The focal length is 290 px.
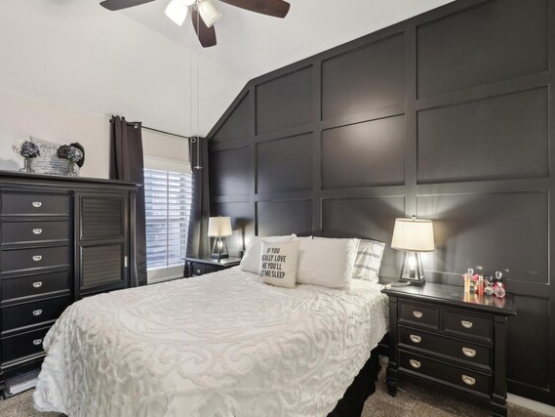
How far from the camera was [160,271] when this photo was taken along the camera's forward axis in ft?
12.5

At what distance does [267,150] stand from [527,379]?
10.0 ft

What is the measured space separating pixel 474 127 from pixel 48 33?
3535 mm

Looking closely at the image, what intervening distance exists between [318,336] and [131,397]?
922 mm

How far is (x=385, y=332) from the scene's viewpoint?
2.33 m

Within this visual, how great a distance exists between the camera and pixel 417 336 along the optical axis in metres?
2.13

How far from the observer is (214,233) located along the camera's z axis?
3.63 meters

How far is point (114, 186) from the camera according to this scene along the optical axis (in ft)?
9.14

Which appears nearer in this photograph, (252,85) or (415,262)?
(415,262)

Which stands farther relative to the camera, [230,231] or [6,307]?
[230,231]

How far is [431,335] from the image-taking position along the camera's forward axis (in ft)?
6.82

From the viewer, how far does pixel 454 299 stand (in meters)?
1.99

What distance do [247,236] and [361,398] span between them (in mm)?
2211

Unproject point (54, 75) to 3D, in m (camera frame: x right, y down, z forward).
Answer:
(-2.07, -1.23, 2.64)

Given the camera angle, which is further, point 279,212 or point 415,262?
point 279,212

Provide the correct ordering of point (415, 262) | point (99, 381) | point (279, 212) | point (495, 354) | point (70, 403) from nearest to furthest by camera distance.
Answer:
point (99, 381) < point (70, 403) < point (495, 354) < point (415, 262) < point (279, 212)

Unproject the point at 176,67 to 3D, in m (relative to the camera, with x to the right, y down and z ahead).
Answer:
(-1.13, -1.56, 3.19)

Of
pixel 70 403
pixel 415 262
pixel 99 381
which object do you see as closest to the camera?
pixel 99 381

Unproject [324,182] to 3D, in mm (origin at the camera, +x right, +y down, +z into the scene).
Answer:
(497, -282, 3115)

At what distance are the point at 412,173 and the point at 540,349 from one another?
152 cm

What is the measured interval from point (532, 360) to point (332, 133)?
7.93 feet

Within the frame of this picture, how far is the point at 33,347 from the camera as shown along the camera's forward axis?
90.5 inches

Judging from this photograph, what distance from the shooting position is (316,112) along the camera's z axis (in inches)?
124
